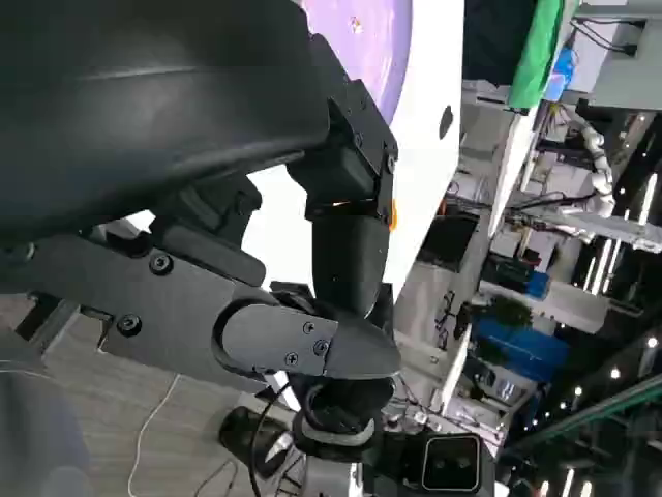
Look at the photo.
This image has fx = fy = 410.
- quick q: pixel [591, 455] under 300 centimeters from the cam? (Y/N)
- N
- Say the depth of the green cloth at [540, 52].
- About 84 centimeters from the camera.
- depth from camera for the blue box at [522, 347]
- The camera is 461 centimeters from the blue box at [522, 347].
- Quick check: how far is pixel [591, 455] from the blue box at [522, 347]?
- That's roughly 119 centimeters.
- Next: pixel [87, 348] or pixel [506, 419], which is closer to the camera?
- Pixel [87, 348] is nearer the lens.
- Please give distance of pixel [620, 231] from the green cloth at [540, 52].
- Roughly 157 centimeters in a straight line.
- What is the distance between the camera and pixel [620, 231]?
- Maybe 201 centimeters.
